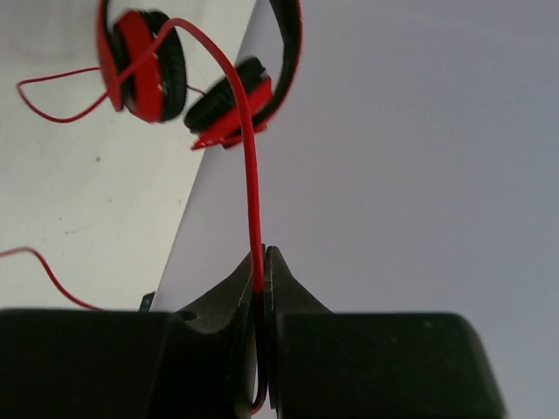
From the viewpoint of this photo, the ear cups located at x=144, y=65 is 0.25 m away.
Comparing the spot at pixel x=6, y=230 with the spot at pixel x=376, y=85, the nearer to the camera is the spot at pixel x=6, y=230.
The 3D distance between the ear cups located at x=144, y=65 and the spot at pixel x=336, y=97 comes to 0.37 m.
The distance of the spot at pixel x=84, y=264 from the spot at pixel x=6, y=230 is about 0.14 m.
